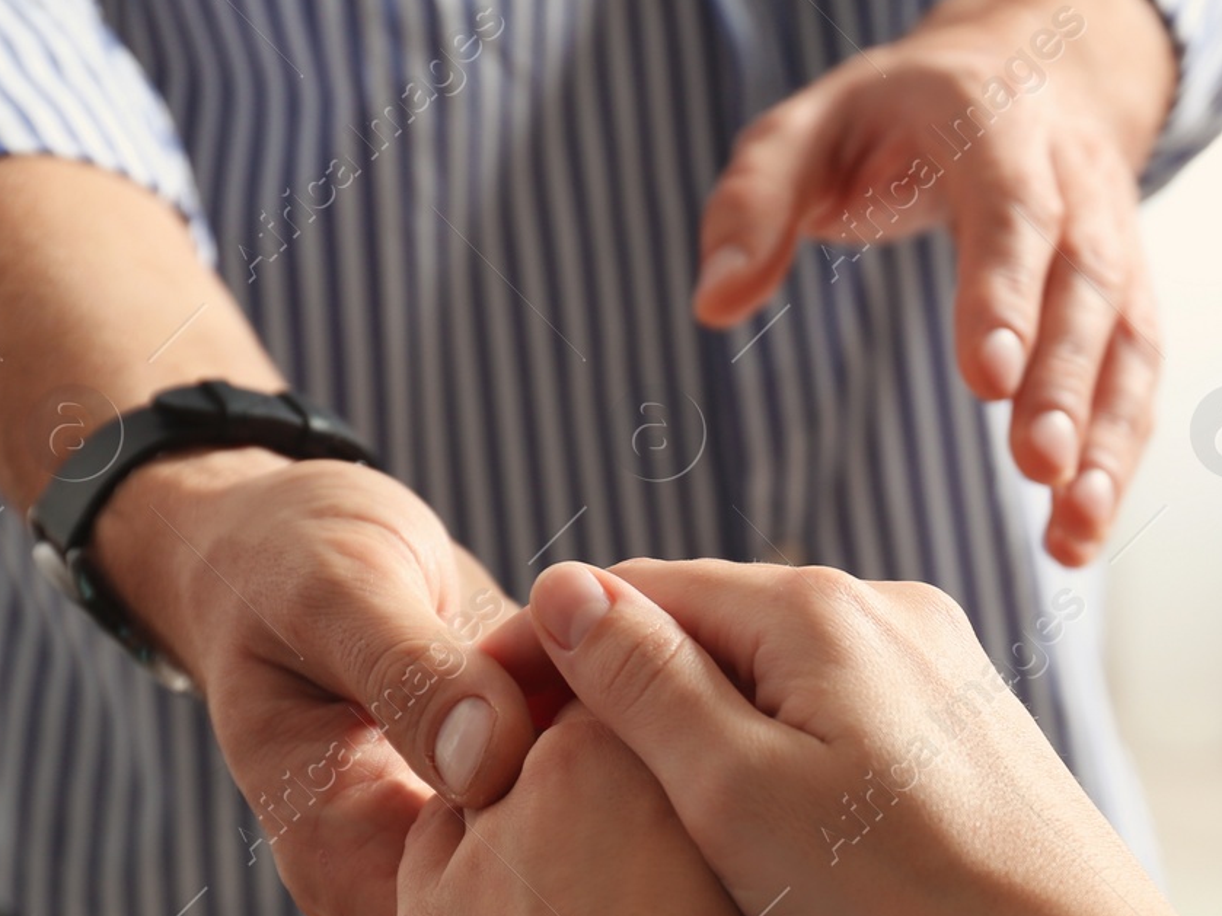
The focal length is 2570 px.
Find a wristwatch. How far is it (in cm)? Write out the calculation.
Position in the image: (147, 444)
Endpoints: (50, 580), (296, 393)
Apparent size = sqrt((296 - 50)^2 + (580 - 393)^2) = 309 px
Physical size: about 7.0 cm
Depth = focal length * physical size / apparent size = 2570 * 7.0 / 309 = 58.2 cm
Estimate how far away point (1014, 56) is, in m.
0.652
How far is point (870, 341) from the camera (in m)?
0.710
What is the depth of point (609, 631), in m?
0.540
